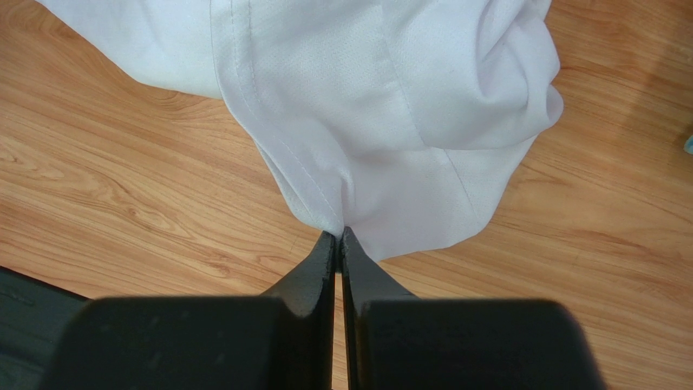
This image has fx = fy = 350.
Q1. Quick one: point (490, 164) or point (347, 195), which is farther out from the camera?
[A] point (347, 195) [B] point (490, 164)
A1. [B] point (490, 164)

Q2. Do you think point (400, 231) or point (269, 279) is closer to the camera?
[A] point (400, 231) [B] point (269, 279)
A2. [A] point (400, 231)

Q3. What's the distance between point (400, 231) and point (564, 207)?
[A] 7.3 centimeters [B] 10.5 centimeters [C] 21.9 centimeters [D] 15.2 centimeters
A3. [B] 10.5 centimeters

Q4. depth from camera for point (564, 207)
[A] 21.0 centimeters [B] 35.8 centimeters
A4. [A] 21.0 centimeters

